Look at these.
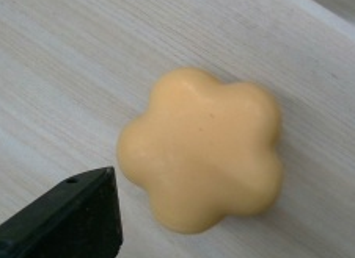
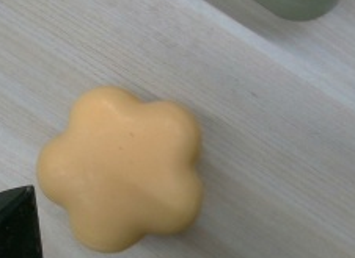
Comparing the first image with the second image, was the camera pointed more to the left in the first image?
Yes

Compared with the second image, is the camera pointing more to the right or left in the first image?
Left

